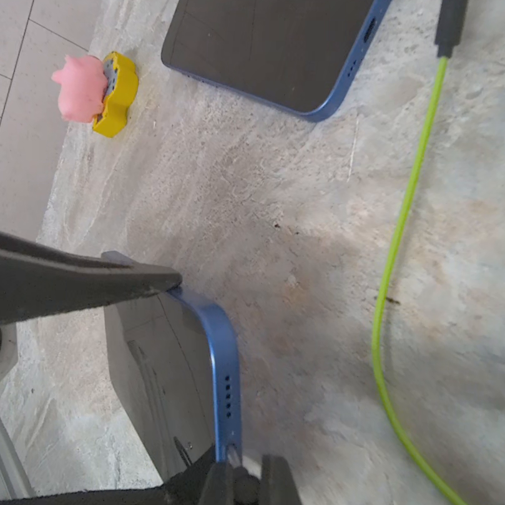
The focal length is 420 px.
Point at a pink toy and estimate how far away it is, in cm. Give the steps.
Pixel: (84, 81)
Opposite edges: (59, 94), (107, 82)
Span in pixels = sqrt((107 - 59)^2 + (94 - 82)^2) = 49 px
True span: about 3.4 cm
Depth = focal length * true span / span in pixels = 420 * 3.4 / 49 = 29.1 cm
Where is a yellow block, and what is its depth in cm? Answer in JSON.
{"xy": [109, 123], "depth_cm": 30.5}
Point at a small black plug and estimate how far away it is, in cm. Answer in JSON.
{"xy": [454, 0], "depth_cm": 12.2}
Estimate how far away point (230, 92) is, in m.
0.219
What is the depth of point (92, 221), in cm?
31.7
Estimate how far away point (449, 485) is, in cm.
11.1
